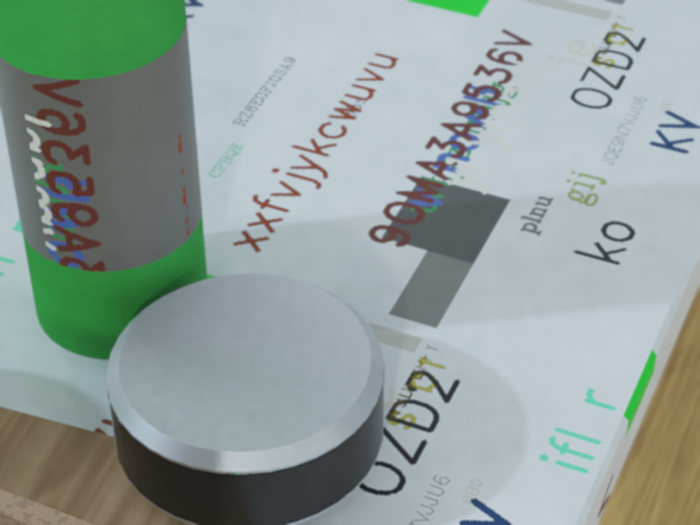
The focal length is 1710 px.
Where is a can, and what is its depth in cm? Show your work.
Location: (247, 401)
Endpoints: (108, 399), (383, 399)
Size in the image = 383 − 108 = 275 px
Physical size ≈ 8.3 cm
Distance = focal length × physical size ÷ size in the image = 1710 × 8.3 ÷ 275 = 51.6 cm
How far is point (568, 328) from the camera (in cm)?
58.3
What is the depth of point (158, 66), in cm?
50.6
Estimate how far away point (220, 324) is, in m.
0.532
